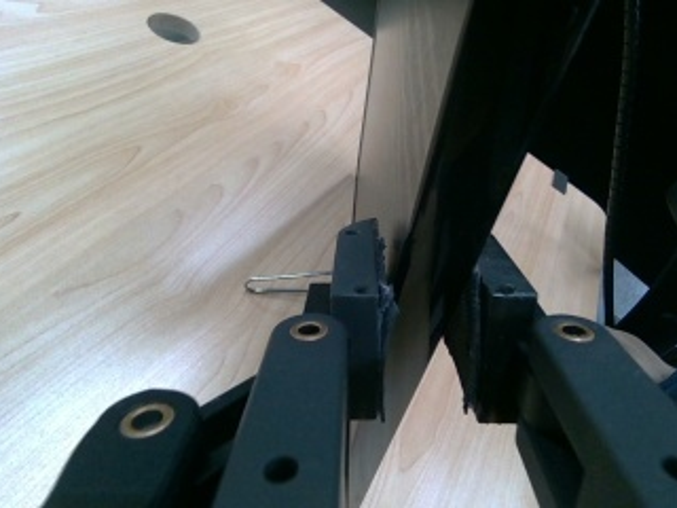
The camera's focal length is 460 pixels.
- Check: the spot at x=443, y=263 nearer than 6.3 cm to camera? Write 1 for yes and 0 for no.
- 0
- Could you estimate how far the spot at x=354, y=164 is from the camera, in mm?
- The spot at x=354, y=164 sits about 445 mm away.
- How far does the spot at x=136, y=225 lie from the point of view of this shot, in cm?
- It's 31.6 cm away.
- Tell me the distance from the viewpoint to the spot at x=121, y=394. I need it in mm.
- It's roughly 252 mm from the lens.
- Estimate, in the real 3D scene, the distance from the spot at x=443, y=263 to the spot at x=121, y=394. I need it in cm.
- Estimated: 22.9 cm.
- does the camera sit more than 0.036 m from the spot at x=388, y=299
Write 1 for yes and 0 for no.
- 1
